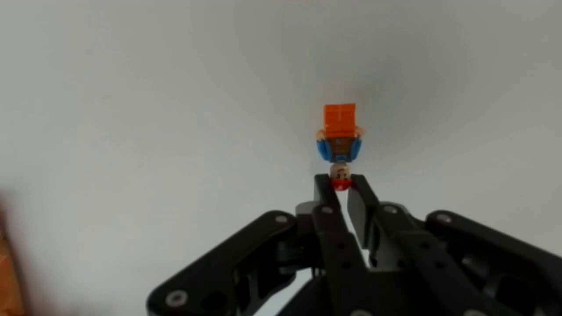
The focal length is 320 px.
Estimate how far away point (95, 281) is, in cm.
20.9
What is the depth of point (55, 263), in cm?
20.8
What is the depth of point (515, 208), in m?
0.19
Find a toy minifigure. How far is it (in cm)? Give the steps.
Position in the image: (340, 147)
Edge pixels: (316, 139), (358, 150)
Apparent size = √((358 - 316)² + (150 - 139)²) = 43 px
True size ≈ 2.2 cm
Depth = focal length · true size / apparent size = 320 · 2.2 / 43 = 16.4 cm
